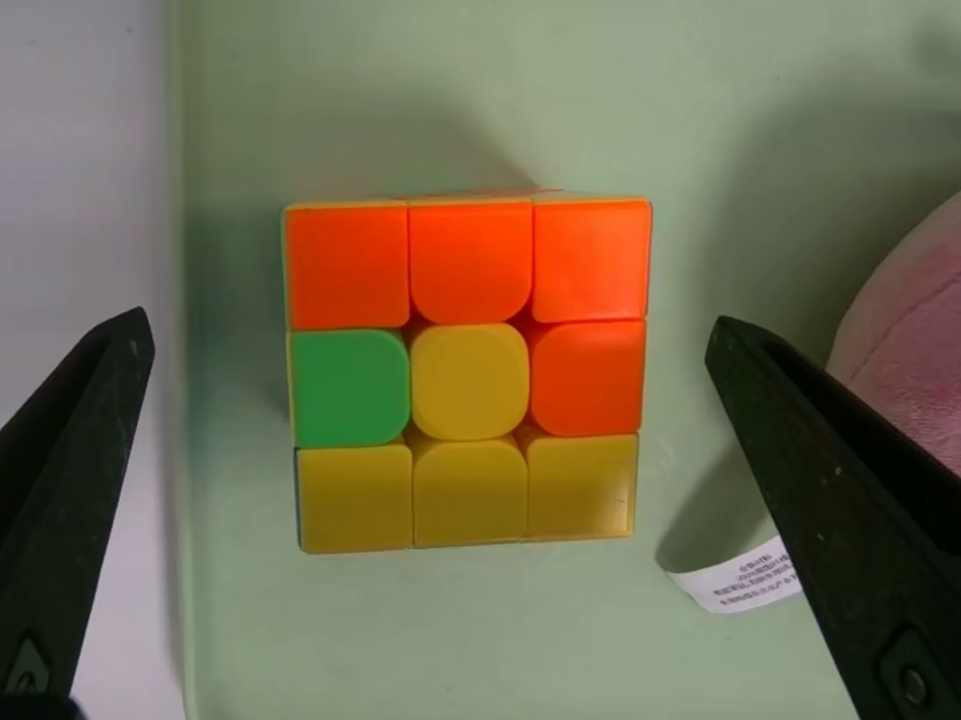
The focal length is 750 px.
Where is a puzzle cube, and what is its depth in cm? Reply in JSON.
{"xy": [468, 383], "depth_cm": 11.7}
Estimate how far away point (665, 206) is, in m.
0.169
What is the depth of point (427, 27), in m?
0.157
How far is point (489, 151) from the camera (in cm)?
16.4
